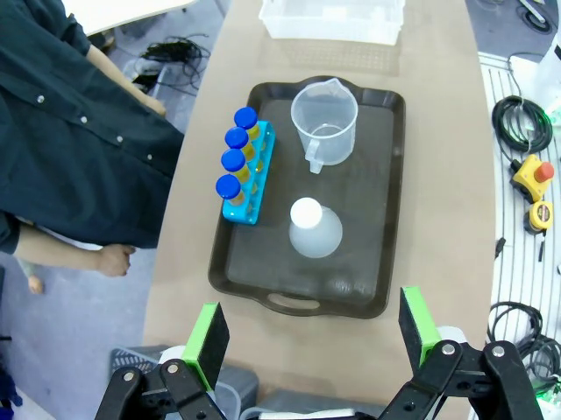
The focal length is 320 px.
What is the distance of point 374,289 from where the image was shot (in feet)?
1.559

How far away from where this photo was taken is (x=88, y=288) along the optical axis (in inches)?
64.29

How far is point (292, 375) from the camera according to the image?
471 mm

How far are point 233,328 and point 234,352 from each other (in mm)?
41

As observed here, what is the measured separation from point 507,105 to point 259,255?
675 millimetres

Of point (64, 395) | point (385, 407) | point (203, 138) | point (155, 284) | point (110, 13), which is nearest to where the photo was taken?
point (385, 407)

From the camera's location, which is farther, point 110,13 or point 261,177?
point 110,13

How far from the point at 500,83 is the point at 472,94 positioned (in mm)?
247

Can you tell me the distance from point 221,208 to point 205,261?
0.100m

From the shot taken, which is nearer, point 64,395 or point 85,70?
point 85,70

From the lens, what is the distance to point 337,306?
470mm

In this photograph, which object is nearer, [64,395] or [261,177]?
[261,177]

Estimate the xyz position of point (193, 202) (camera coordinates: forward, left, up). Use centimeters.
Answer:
(57.5, 16.5, 2.3)

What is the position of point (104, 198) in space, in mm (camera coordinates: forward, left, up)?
(589, 367, 35)

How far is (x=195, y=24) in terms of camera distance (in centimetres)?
189.3

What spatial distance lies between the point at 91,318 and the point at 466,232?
1911mm

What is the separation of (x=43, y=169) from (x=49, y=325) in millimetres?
1845

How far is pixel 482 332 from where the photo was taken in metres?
0.424

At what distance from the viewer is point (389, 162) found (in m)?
0.515

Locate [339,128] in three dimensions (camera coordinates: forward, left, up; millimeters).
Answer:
(547, -102, 155)

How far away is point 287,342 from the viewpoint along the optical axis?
0.486 metres

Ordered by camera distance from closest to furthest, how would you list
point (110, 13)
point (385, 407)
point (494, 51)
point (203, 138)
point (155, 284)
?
1. point (385, 407)
2. point (155, 284)
3. point (203, 138)
4. point (110, 13)
5. point (494, 51)

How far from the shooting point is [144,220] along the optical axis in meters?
0.720
